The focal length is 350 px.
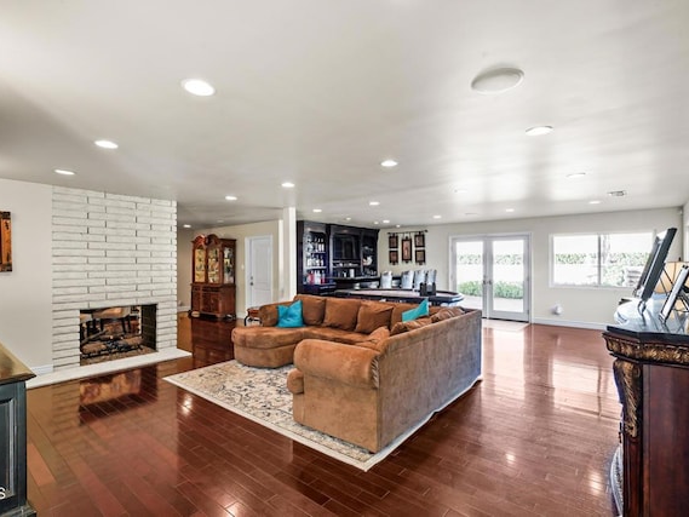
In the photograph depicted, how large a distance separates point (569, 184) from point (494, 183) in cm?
104

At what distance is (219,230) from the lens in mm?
9657

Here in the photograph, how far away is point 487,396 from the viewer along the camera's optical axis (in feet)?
12.6

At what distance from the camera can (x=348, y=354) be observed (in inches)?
108

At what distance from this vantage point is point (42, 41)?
1.55 metres

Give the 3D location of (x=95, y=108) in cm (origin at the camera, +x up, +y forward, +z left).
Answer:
(96, 223, 160)

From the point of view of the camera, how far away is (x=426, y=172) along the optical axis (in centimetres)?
392

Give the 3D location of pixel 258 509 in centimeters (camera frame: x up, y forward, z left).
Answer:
(-148, 206, 51)

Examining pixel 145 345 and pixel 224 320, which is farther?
pixel 224 320

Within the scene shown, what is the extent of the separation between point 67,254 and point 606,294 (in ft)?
31.6

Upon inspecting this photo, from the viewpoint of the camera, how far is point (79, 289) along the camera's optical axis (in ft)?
15.8

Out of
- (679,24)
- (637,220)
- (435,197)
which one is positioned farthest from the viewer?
(637,220)

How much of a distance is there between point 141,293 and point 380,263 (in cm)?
709

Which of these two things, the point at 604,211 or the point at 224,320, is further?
the point at 224,320

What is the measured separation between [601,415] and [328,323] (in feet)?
10.8

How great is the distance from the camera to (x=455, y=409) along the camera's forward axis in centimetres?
349

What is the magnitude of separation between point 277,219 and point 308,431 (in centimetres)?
571

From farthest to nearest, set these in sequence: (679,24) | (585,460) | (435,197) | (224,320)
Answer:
(224,320) > (435,197) > (585,460) > (679,24)

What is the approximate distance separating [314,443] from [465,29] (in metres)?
2.88

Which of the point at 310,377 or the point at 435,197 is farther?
the point at 435,197

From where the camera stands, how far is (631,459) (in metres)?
1.60

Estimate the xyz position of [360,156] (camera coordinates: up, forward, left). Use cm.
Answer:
(97, 334, -15)

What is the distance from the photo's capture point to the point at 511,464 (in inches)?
100
